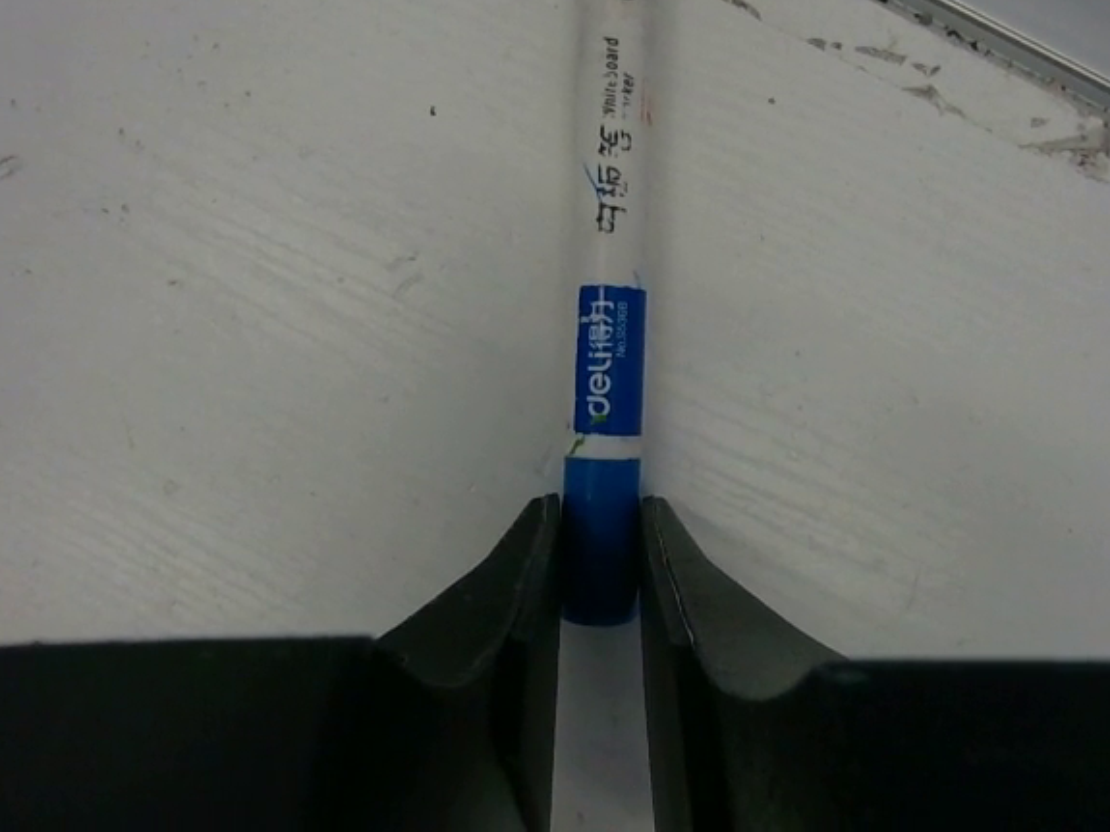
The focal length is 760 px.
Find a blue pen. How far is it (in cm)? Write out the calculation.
Location: (601, 331)
Edge pixels: (578, 264), (642, 266)
Apparent span = √((642 − 578)² + (266 − 264)²) = 64 px
Physical span ≈ 1.2 cm
Depth = focal length × physical span / apparent span = 760 × 1.2 / 64 = 14.2 cm
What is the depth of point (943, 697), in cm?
3.2
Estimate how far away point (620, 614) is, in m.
0.139
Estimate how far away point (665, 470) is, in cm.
15.5
